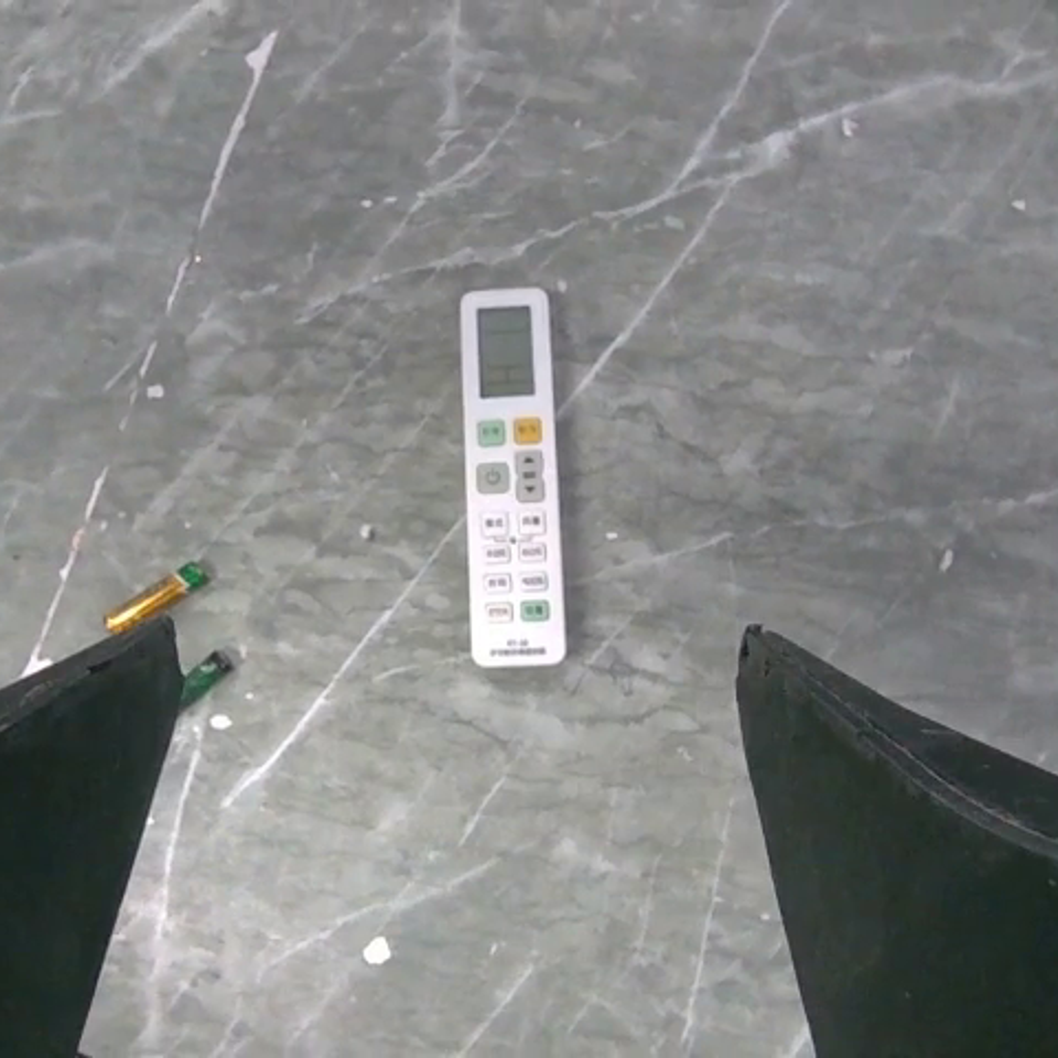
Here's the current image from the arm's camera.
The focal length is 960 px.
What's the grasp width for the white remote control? Roughly 0.035 metres.
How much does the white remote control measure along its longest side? Roughly 0.150 metres.
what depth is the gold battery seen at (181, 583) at Roughly 0.382 metres.
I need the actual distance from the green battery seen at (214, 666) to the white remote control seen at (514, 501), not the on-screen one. Roughly 0.135 metres.
